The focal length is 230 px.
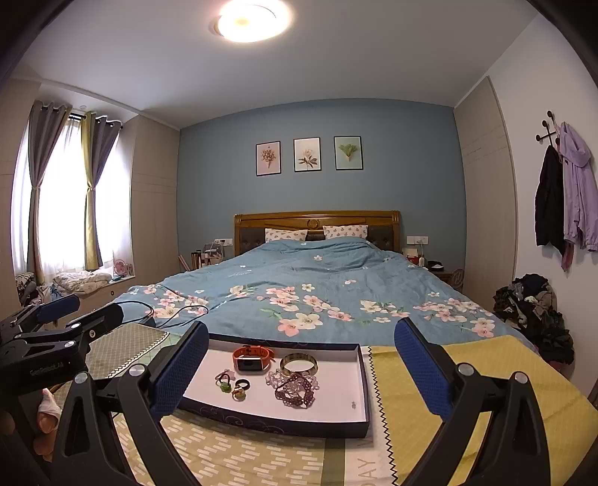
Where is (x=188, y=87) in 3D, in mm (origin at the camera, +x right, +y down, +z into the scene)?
(-1143, -1747, 1644)

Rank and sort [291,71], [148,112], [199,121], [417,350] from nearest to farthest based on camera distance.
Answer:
1. [417,350]
2. [291,71]
3. [148,112]
4. [199,121]

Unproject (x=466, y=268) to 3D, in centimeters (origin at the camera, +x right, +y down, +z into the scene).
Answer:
(189.5, 11.3, 212.7)

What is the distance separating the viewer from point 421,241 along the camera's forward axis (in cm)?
224.5

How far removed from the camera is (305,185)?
2.404 metres

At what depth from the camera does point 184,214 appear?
2748mm

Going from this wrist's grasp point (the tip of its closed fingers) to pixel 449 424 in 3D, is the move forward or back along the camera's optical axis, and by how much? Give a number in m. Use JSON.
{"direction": "back", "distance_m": 0.088}

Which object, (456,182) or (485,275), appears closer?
(485,275)

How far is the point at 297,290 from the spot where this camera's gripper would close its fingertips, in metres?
0.859

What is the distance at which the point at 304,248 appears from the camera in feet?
6.793

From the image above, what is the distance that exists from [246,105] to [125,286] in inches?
98.00

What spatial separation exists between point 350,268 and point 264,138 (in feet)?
6.105

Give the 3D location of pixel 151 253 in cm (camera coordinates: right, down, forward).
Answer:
(-177.3, -6.9, 232.9)

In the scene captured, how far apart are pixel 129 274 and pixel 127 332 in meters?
2.231

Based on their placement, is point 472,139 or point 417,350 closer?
point 417,350

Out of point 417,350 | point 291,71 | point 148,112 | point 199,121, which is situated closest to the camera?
point 417,350

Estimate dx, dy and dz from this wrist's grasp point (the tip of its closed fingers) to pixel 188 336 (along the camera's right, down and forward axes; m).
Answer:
(-0.051, -0.002, -0.039)

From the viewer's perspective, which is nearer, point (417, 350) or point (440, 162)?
point (417, 350)

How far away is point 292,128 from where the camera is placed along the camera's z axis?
2.335 meters

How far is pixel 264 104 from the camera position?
2306mm

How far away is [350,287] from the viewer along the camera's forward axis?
44.56 inches

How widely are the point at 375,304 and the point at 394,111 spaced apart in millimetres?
2349

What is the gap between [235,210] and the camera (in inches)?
102.22

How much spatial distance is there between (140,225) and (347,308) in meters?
2.424

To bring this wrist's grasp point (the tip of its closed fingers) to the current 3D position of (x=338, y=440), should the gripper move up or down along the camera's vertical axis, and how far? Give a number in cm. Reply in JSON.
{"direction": "down", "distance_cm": 17.0}

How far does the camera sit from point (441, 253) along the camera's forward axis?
2.219m

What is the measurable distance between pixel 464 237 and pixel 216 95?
3194 mm
